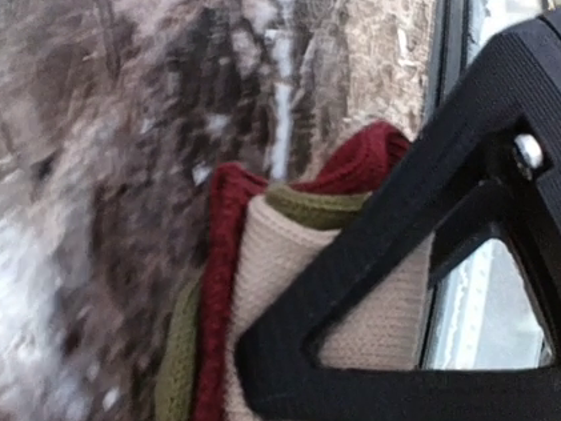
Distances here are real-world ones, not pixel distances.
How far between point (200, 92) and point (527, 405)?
0.08 m

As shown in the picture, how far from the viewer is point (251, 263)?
3.18 inches

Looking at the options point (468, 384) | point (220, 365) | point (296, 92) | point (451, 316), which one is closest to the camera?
point (468, 384)

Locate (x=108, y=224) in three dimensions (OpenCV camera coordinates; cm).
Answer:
(-3.0, 0.2, 7.6)

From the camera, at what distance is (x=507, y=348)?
0.33 metres

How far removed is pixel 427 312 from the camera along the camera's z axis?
190 millimetres

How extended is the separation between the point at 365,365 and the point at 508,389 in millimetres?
27

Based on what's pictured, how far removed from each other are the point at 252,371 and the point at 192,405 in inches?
0.70

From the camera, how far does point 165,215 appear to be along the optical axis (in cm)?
8.6

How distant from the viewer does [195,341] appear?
8.8 centimetres

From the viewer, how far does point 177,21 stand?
8.6cm

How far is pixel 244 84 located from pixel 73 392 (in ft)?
0.24

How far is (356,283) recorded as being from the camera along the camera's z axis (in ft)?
0.24

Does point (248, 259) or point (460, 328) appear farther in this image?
point (460, 328)

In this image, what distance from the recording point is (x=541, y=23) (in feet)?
0.20

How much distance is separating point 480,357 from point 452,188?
0.774ft

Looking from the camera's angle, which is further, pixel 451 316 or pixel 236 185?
pixel 451 316

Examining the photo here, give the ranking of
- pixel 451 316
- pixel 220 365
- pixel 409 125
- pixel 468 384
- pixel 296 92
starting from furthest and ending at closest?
1. pixel 451 316
2. pixel 409 125
3. pixel 296 92
4. pixel 220 365
5. pixel 468 384

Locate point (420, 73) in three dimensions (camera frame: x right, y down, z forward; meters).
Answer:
(0.059, -0.058, 0.181)

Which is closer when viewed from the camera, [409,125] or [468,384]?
[468,384]

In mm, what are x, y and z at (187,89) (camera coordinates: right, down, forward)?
(-19, -24, 89)

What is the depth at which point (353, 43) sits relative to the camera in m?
0.14
